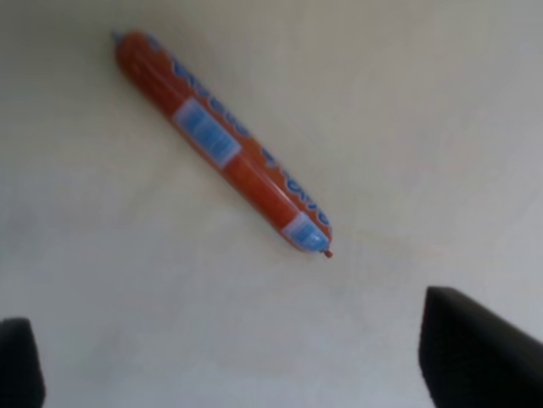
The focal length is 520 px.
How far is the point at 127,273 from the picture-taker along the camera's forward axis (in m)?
0.323

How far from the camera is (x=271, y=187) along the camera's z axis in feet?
0.989

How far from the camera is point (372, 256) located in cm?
32.9

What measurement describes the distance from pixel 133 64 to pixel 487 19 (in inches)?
8.44

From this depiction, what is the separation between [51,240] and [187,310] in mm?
93

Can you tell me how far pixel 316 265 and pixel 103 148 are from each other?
14.9cm

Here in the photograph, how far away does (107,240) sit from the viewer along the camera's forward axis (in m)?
0.320

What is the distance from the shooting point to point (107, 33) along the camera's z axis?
31.2 centimetres

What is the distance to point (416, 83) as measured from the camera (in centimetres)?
32.2

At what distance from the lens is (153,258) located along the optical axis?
0.323m

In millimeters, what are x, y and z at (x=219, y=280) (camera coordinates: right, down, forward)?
(-36, 41, 326)

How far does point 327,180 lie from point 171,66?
11.4 cm

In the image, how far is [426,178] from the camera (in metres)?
0.326

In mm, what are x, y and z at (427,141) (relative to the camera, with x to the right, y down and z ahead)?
(94, -46, 325)
